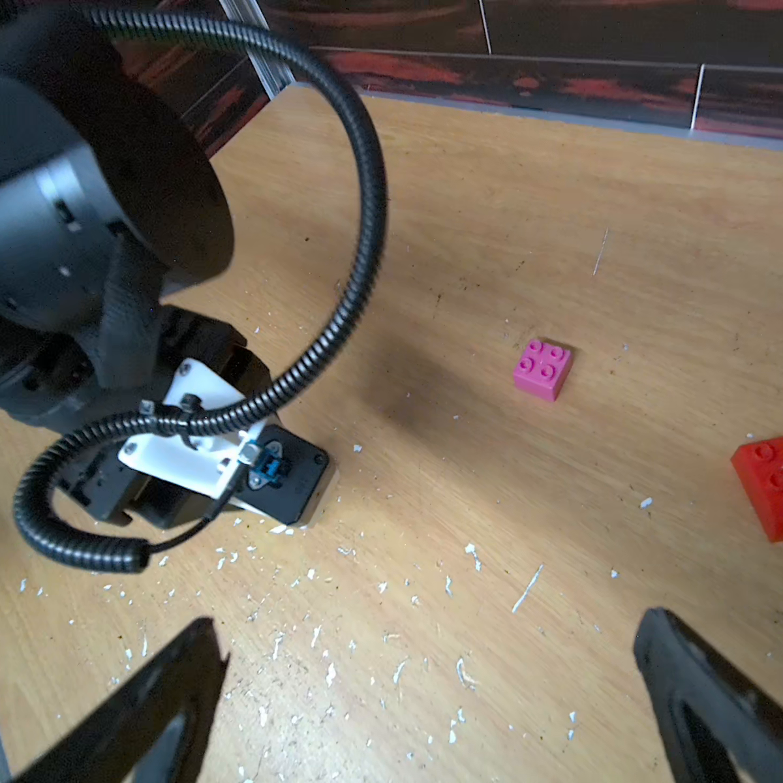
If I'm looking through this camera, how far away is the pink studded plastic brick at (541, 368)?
About 12.1 in
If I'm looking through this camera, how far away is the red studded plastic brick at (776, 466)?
About 9.4 in
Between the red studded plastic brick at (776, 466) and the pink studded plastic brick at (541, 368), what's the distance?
About 5.5 in
